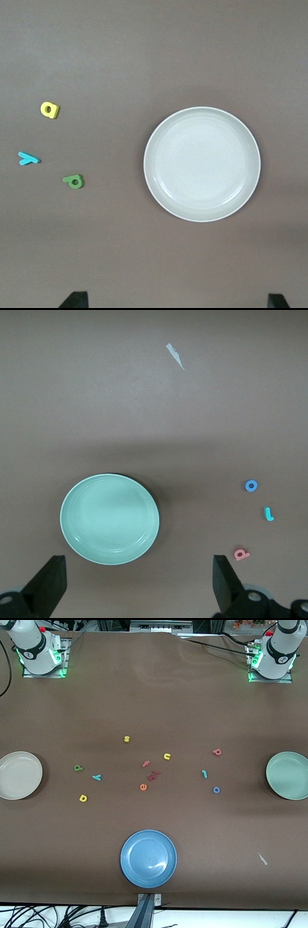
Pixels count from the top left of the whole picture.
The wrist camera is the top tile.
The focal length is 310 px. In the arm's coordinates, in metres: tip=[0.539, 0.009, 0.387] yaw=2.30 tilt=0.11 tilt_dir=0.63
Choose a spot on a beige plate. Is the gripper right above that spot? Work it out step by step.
Beige plate: pixel (202, 163)
Spot straight below the gripper: (194, 175)
Error right in the image ≈ 0.014 m
Error up in the image ≈ 0.020 m
Image right, in the arm's axes = (cos(yaw), sin(yaw)) = (cos(2.30), sin(2.30)) = (-0.666, 0.746)
Image up, in the arm's axes = (-sin(yaw), cos(yaw)) = (-0.746, -0.666)
Move = error right × image right + error up × image up = 0.014 × (-0.666, 0.746) + 0.020 × (-0.746, -0.666) = (-0.024, -0.003) m
Goal = tip + move = (0.539, 0.009) + (-0.024, -0.003) = (0.515, 0.006) m
Distance to move = √((-0.024)² + (-0.003)²) = 0.024 m
Lined up (within 0.02 m)? 0.024 ≥ 0.02, so no
